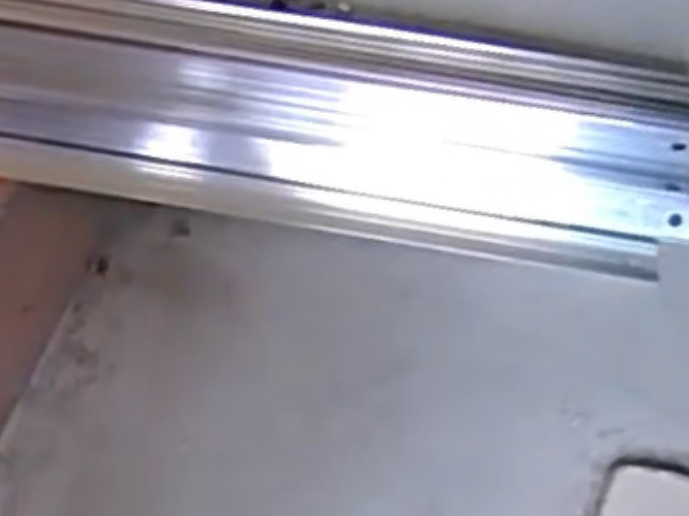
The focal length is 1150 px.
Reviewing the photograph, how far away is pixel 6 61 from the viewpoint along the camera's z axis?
1.590 feet

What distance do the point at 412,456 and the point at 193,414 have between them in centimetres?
8.5

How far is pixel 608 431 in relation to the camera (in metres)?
0.455

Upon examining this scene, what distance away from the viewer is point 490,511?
43.9 cm

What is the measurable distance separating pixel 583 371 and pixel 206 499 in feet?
0.506

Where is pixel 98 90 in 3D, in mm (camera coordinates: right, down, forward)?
(-106, -72, 486)

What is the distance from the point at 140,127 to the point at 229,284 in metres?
0.079

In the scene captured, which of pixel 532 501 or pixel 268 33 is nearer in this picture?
pixel 532 501

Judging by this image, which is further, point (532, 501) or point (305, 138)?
point (305, 138)

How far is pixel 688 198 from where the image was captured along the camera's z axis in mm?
488

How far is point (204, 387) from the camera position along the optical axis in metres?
0.454

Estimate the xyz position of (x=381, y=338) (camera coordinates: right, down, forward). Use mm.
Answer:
(14, 32, 467)

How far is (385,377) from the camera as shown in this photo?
460mm

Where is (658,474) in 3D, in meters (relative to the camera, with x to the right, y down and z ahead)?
(0.116, 0.080, 0.449)

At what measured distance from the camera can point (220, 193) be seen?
19.19 inches

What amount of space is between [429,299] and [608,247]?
7.7cm

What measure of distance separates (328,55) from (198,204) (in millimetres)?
85

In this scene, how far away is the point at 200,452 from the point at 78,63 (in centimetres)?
17.5

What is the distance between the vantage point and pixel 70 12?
489 millimetres

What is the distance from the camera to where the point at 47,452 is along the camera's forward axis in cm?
43.7
